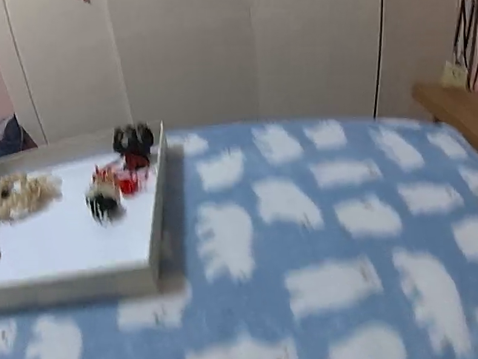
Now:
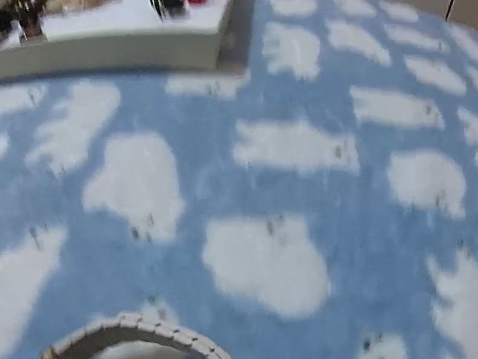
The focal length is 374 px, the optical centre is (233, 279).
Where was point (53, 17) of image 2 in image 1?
[3, 224]
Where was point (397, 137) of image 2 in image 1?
[334, 324]
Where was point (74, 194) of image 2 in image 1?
out of view
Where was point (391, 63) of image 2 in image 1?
[323, 223]
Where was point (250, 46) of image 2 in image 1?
[186, 248]
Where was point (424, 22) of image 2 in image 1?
[352, 139]
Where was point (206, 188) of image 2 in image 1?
out of view
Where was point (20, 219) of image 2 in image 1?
out of view
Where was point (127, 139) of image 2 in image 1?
out of view
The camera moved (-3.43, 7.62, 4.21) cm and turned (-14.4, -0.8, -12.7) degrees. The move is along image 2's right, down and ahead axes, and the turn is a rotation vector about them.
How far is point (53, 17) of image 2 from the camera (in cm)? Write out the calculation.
In image 1: (3, 224)
Lens distortion: too large to triangulate
Depth by eye ≈ 29.8 cm
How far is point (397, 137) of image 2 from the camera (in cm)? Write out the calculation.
In image 1: (334, 324)
Lens distortion: too large to triangulate
Depth by eye ≈ 21.6 cm
